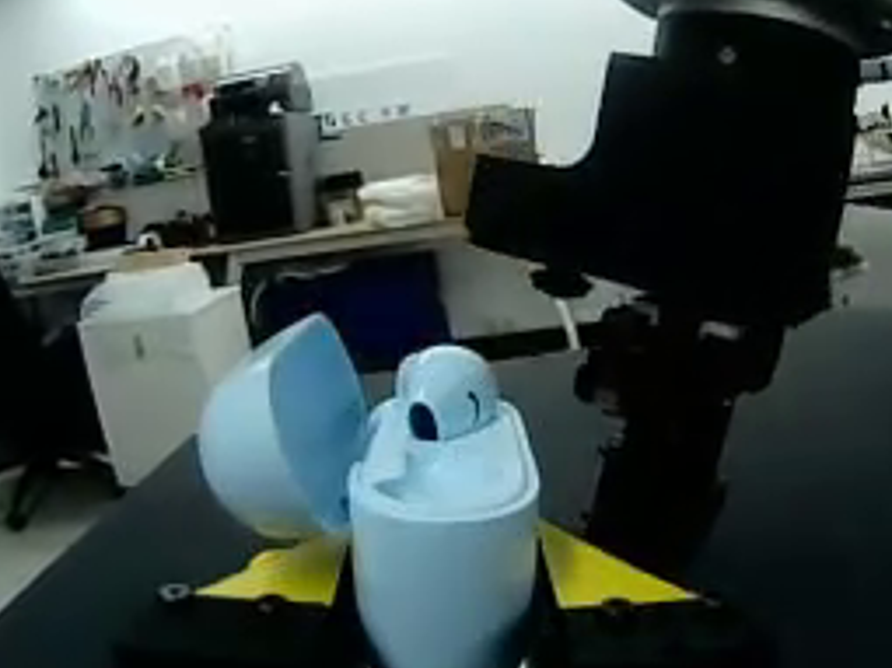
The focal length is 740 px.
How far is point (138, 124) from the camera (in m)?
3.281
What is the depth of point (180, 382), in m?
2.152
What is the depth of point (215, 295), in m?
2.305
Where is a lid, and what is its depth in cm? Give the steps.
Pixel: (285, 417)
Opposite edges: (249, 360), (333, 529)
Apparent span = sqrt((333 - 249)**2 + (529 - 360)**2) = 189 px
Physical span ~ 2.7 cm
Distance from the camera = focal length * physical span / apparent span = 740 * 2.7 / 189 = 10.6 cm
